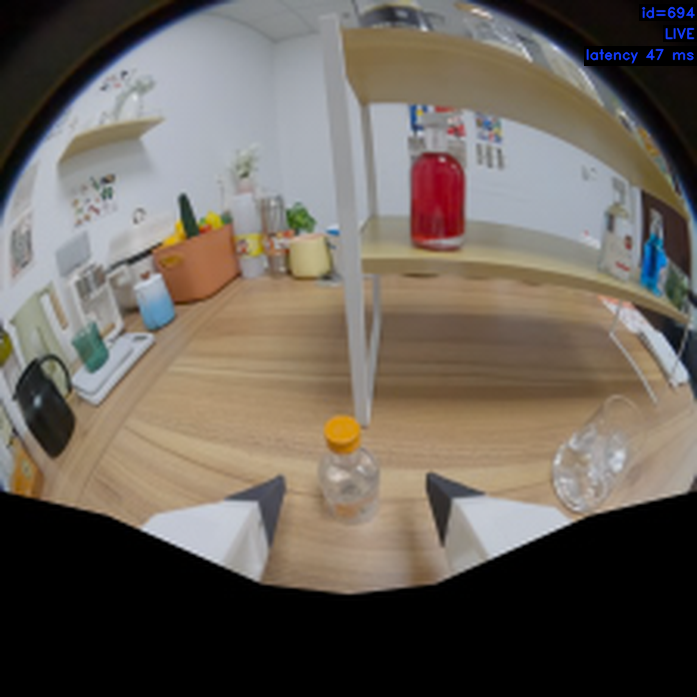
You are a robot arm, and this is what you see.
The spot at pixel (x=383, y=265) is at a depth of 6.3 inches.
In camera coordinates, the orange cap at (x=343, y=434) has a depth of 5.1 inches.
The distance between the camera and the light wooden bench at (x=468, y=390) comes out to 10.9 inches.
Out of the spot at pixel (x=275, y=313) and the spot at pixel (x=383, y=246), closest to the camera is the spot at pixel (x=383, y=246).
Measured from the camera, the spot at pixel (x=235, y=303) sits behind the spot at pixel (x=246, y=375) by 7.6 inches.
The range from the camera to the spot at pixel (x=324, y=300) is 19.2 inches.
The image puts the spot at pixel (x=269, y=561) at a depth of 5.7 inches.
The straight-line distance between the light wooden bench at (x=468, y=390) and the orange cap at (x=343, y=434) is 7.8 inches.
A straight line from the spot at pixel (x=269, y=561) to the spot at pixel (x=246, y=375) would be 9.1 inches long.
